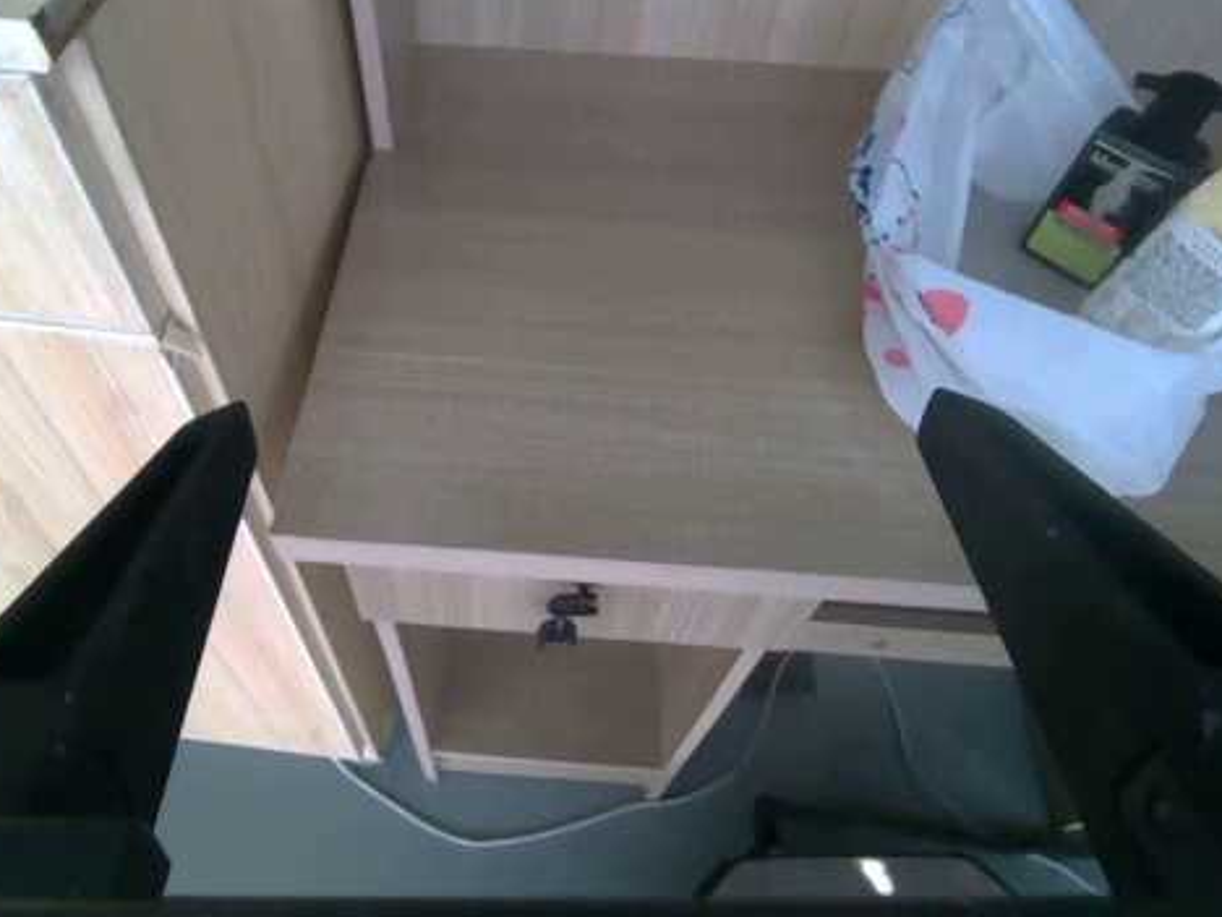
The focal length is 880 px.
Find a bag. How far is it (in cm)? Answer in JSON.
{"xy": [1006, 84], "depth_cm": 57.8}
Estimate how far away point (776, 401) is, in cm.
50.8
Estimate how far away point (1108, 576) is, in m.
0.090
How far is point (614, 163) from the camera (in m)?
0.630
